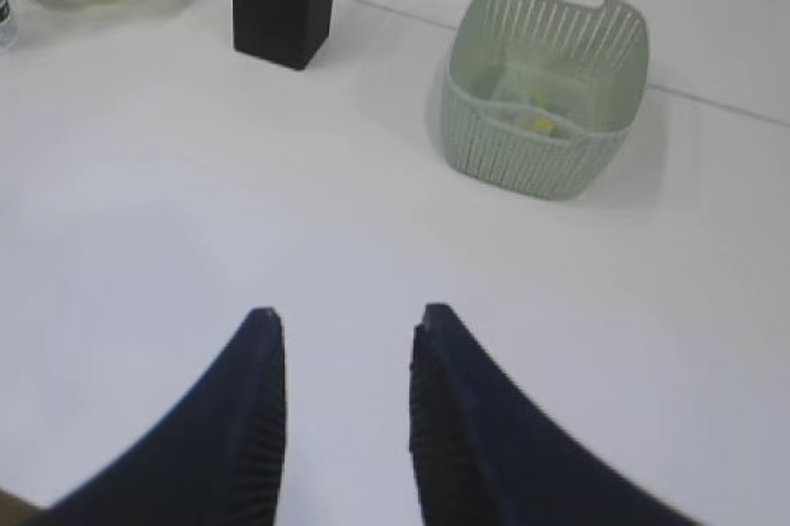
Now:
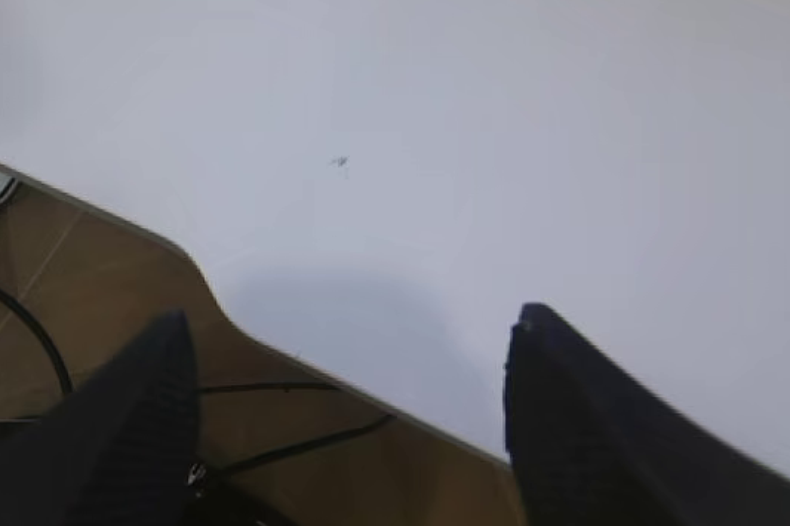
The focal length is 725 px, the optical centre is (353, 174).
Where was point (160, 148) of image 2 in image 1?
[47, 433]
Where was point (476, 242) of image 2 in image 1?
[316, 518]
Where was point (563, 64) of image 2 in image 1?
[390, 356]
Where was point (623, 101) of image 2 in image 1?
hidden
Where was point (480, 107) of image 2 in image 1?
[324, 393]
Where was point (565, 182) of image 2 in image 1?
[389, 461]
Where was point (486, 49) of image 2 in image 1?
[330, 342]
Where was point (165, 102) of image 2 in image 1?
[55, 389]
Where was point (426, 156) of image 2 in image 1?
hidden
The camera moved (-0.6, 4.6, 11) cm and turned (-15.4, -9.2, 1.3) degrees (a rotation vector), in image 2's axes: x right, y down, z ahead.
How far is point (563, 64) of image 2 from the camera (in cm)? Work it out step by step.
Match in image 1: (390, 356)
Lens distortion: small
Without the rotation = (390, 356) rotated by (15.4, 9.2, -1.3) degrees = (508, 157)
Disparity in y = 157 - 64 = 93 px
Pixels from centre = 157 - 174 = -17 px
Depth = (focal length · move down - pixels from centre · move ahead) / disparity = (725 · 4.6 - (-17) · 11) / 93 = (3335 - (-187)) / 93 = 3522 / 93 = 37.9 cm
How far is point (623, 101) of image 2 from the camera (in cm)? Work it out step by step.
Match in image 1: hidden, so can't triangulate
Depth by eye ≈ 37.5 cm
